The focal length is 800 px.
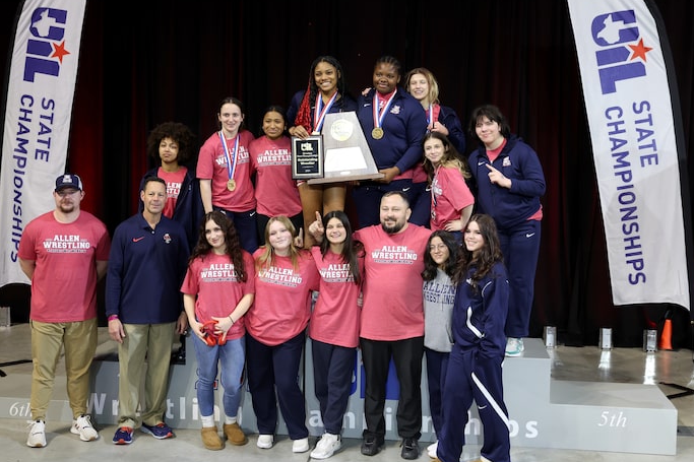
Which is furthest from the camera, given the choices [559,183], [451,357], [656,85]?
[559,183]

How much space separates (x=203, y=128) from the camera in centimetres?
702

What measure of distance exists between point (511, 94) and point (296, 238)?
116 inches

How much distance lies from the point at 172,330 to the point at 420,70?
220cm

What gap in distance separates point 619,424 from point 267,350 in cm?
205

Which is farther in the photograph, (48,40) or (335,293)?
(48,40)

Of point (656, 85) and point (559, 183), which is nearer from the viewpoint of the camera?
point (656, 85)

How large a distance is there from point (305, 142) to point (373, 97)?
0.54m

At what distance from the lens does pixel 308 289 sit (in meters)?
4.50

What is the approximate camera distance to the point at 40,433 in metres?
4.55

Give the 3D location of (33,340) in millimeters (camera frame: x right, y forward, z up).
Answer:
(-1777, 4533, -621)

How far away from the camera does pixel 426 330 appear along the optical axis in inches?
171

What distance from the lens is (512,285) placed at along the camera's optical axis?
4.62m

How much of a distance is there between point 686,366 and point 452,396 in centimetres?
309

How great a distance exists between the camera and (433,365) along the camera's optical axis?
4396 millimetres

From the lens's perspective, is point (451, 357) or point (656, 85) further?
point (656, 85)

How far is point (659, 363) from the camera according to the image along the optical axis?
21.2 ft

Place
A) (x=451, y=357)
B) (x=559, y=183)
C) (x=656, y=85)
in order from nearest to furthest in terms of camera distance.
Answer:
1. (x=451, y=357)
2. (x=656, y=85)
3. (x=559, y=183)

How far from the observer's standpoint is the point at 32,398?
458cm

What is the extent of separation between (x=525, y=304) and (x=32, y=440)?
292cm

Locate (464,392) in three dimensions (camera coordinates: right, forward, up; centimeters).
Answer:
(61, 416, -83)

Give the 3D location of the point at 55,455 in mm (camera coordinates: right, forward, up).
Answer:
(-1612, 4440, -1241)

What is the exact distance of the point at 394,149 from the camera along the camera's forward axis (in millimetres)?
4828
